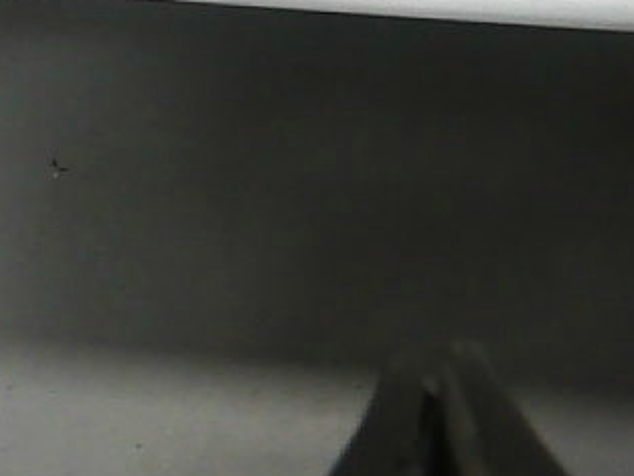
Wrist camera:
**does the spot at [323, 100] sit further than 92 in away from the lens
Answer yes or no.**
no

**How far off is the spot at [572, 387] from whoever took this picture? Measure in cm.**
108.0 cm

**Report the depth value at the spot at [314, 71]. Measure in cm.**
121.4 cm

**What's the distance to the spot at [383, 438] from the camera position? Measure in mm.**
92 mm

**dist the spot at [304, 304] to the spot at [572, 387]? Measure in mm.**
311 mm

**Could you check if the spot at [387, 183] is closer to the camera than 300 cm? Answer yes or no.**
yes

